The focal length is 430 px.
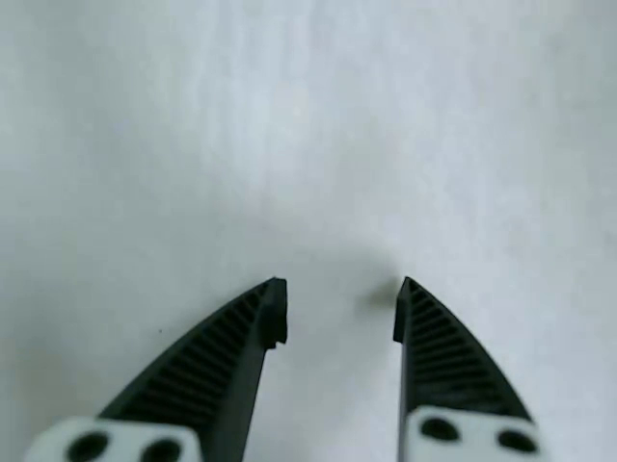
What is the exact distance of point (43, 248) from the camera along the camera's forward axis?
0.148m

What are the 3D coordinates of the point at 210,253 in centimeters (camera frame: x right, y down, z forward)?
(-3.2, 0.7, 14.3)

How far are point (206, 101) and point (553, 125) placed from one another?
0.340 feet

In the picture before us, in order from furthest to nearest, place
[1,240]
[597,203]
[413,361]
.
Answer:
[1,240] → [597,203] → [413,361]

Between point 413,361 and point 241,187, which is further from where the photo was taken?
point 241,187

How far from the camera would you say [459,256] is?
0.437 feet

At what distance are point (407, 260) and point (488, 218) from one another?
0.088ft

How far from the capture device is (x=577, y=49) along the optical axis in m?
0.123

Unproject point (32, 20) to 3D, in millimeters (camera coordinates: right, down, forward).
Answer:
(-90, -68, 140)

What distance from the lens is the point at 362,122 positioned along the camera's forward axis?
133 millimetres

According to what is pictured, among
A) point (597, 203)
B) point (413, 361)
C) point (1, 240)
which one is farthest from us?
point (1, 240)

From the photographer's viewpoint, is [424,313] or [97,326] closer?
[424,313]

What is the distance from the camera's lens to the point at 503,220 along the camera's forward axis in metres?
0.130

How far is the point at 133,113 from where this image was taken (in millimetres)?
140

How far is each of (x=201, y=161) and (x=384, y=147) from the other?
0.058 m

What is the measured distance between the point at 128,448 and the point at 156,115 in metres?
0.101

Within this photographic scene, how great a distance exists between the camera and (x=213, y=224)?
0.141 m

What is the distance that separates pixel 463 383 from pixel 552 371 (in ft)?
0.212

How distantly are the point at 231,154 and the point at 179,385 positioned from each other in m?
0.074

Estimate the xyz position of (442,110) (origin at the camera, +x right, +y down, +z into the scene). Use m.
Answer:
(0.039, -0.036, 0.129)

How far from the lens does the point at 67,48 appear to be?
0.140 m

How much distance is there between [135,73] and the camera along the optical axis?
139 mm

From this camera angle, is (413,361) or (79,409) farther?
(79,409)
